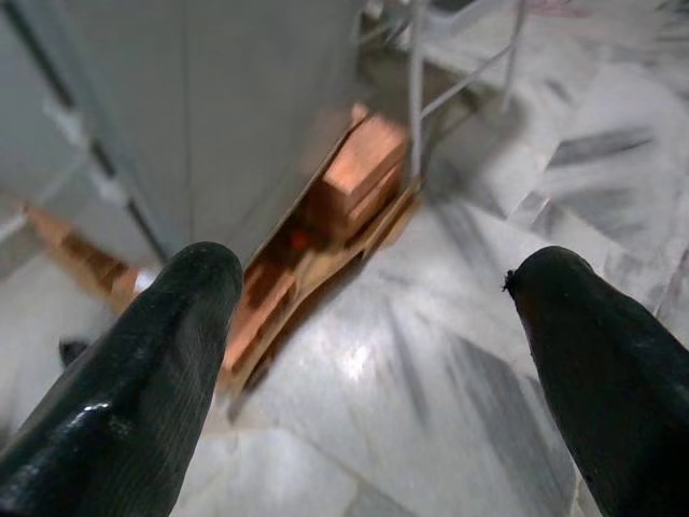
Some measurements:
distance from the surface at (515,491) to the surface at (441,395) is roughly 18.9cm
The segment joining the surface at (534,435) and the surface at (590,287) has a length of 81.6cm.
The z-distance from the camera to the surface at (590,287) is 8.2cm.
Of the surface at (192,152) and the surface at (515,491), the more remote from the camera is the surface at (515,491).
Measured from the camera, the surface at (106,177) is 40.2cm away.
